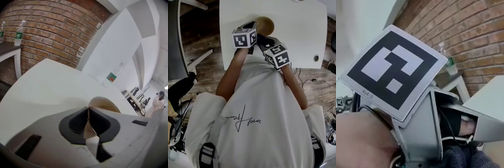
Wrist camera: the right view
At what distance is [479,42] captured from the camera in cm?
60.7

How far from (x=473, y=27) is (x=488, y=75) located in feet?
0.960

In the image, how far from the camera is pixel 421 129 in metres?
0.097

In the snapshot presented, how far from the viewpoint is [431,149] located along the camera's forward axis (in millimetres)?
90

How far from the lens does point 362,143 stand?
0.121 m

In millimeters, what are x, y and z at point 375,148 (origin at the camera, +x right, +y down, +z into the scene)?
(-53, 65, 118)

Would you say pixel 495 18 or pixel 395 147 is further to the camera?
pixel 495 18

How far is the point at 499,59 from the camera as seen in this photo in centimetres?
53.2

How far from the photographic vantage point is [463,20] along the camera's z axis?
631 millimetres

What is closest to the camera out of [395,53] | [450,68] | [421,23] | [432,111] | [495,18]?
[432,111]

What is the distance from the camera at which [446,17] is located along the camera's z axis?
73.0 cm

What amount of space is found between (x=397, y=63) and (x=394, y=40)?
0.030m

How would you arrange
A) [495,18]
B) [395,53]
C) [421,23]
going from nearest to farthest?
[395,53]
[495,18]
[421,23]

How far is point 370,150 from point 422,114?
0.251 feet

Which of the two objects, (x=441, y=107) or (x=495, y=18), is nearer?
(x=441, y=107)

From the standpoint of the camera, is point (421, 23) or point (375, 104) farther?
point (421, 23)

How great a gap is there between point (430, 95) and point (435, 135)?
3.5cm

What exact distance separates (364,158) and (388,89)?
8.5 centimetres

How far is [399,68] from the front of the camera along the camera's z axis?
0.116 metres

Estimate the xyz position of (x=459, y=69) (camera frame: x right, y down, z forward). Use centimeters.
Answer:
(28.0, -11.4, 84.3)

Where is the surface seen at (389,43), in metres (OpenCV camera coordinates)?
(-0.032, -0.041, 0.128)

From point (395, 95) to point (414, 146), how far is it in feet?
0.154

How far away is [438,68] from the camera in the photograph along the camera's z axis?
0.112m
